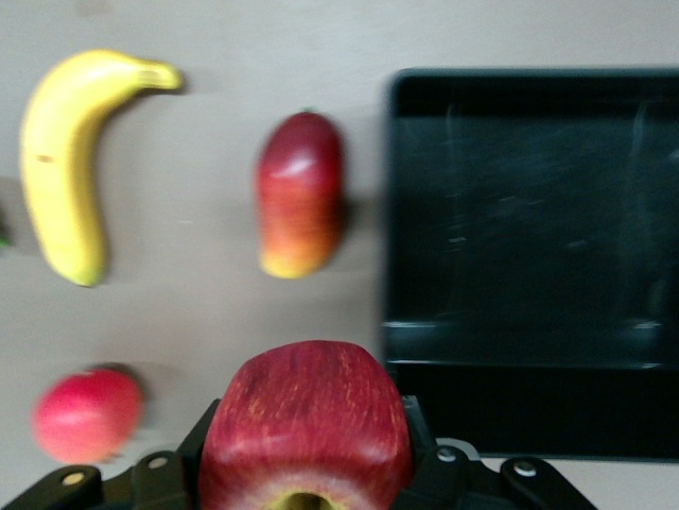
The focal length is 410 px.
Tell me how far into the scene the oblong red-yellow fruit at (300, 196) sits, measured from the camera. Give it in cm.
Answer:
Roughly 26.8 cm.
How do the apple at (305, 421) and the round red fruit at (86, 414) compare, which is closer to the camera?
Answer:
I'd say the apple.
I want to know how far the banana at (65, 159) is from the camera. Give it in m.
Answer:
The camera is 0.294 m from the banana at (65, 159).
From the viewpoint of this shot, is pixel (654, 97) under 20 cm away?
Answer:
nope
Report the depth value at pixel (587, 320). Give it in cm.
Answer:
Close to 34.8 cm.
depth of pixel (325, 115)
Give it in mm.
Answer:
About 306 mm.
